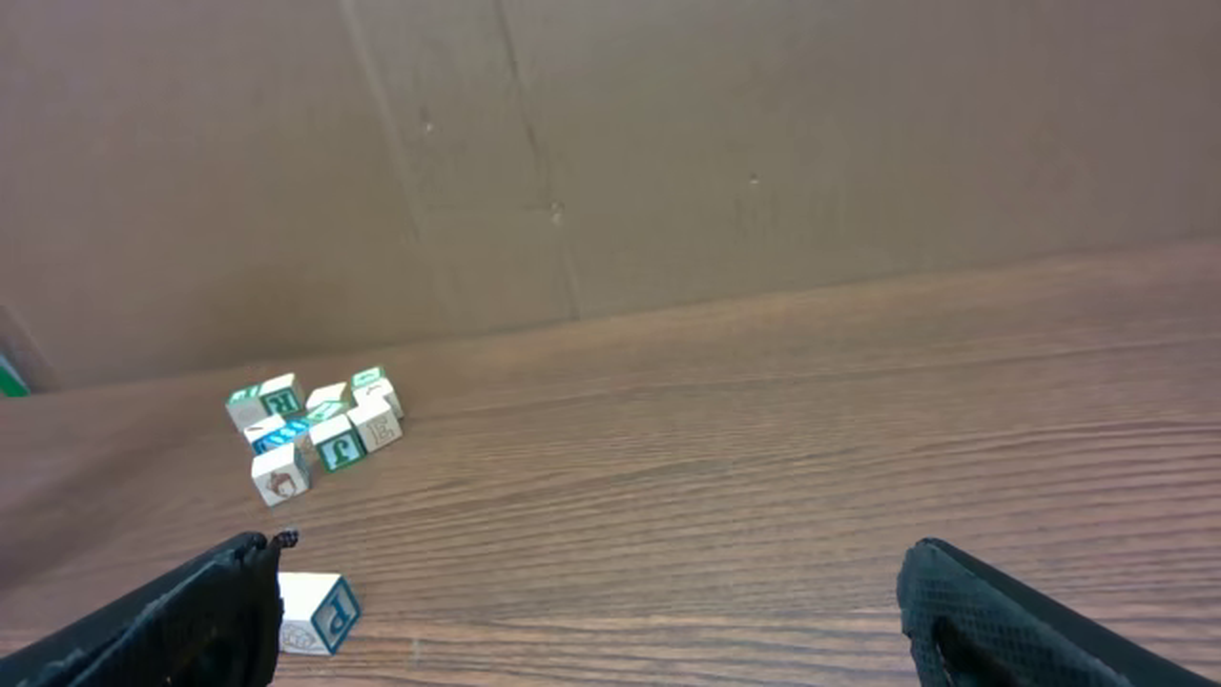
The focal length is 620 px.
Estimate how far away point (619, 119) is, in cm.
55.7
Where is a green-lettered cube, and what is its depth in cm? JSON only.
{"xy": [332, 436], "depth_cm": 48.0}
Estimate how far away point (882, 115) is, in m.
0.519
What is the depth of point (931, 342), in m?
0.470
